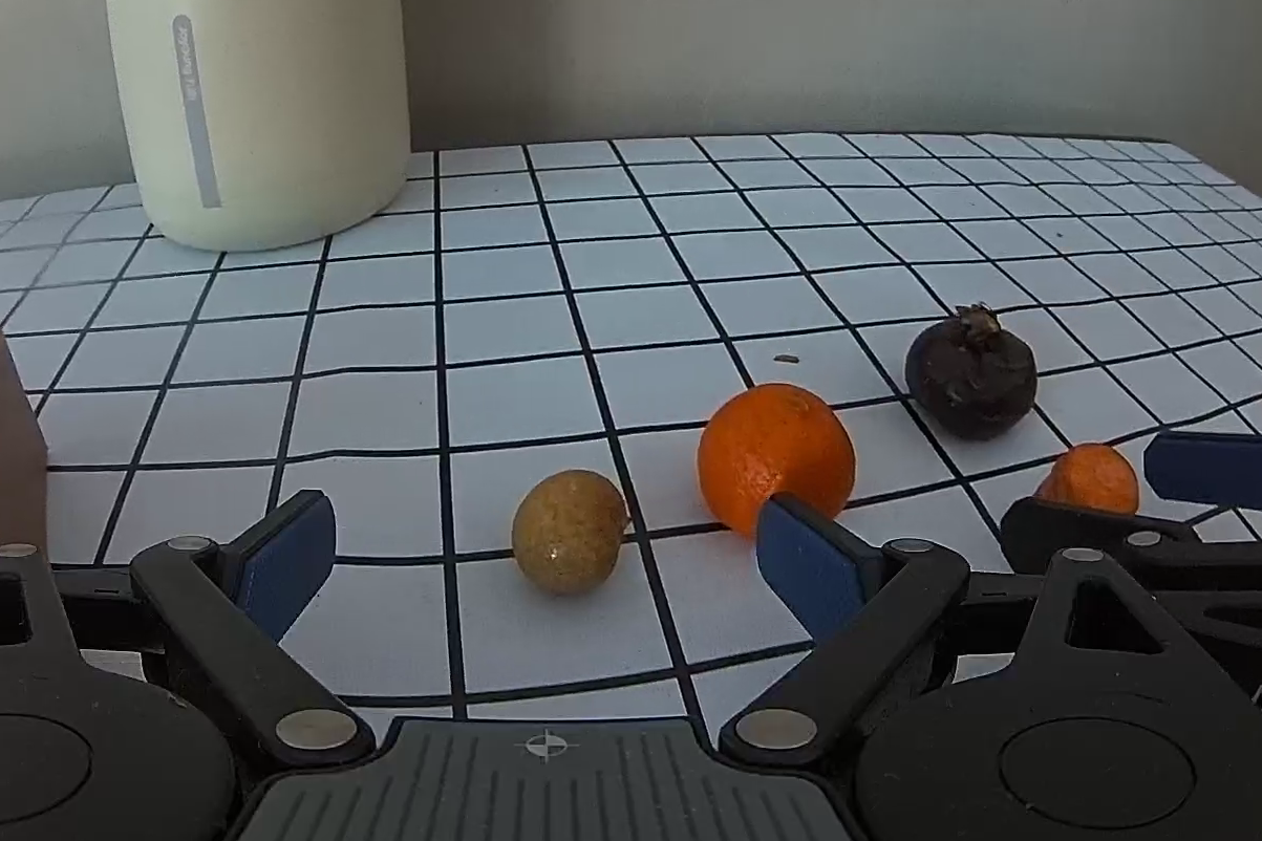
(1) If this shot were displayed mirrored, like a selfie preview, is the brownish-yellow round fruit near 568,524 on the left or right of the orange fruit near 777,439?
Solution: right
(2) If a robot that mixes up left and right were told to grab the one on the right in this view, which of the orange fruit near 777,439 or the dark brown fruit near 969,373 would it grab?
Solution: the orange fruit
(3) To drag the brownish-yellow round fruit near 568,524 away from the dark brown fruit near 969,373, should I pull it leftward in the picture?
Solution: yes
